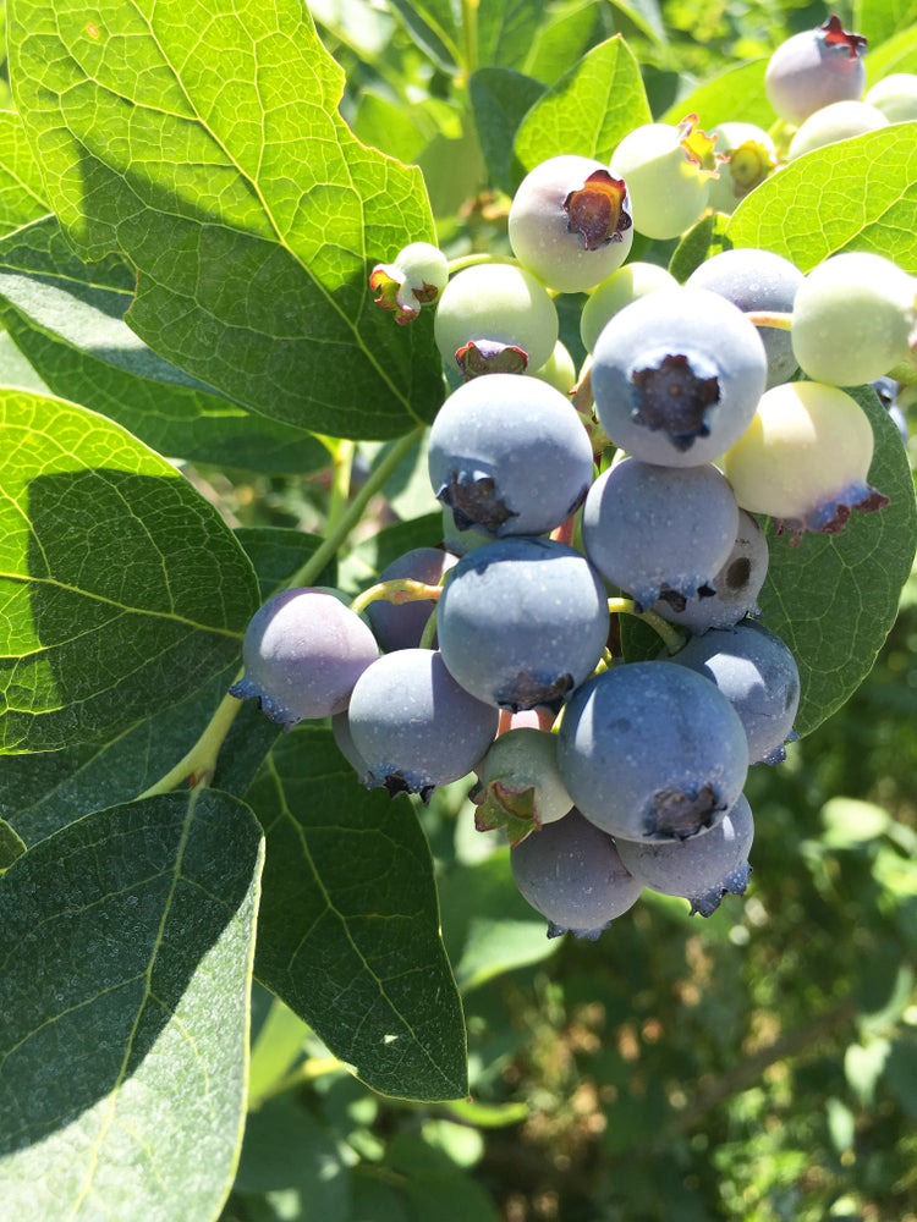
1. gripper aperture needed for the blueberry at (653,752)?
1.5 cm
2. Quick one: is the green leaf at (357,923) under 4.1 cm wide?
yes
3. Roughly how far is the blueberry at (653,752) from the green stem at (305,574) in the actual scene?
5.1 cm
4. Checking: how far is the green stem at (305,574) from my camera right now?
16.6 cm
